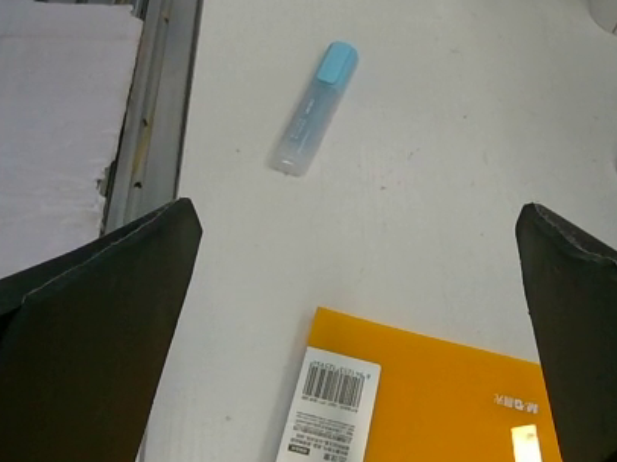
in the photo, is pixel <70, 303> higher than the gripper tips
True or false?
false
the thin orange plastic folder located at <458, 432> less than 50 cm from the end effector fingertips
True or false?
true
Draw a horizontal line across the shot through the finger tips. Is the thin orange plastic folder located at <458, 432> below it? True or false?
true
